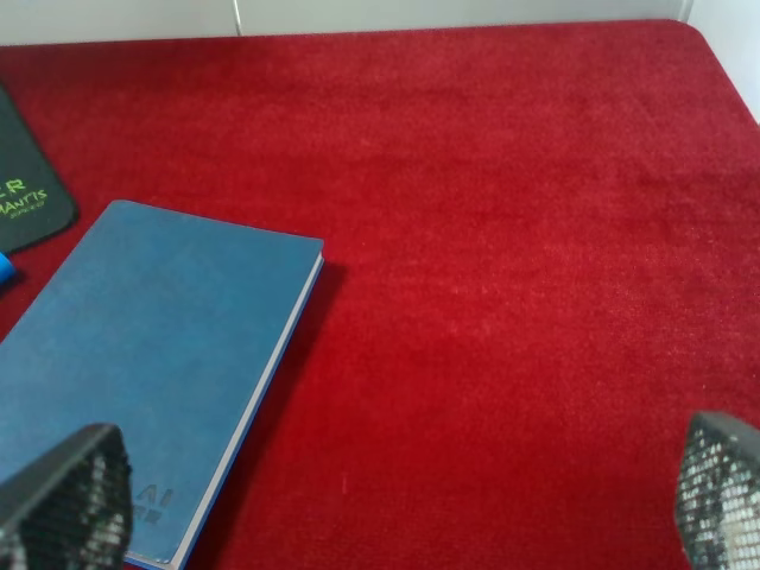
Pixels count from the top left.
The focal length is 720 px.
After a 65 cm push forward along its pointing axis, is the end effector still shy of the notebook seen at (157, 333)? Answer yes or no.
no

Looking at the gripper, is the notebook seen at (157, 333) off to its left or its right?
left

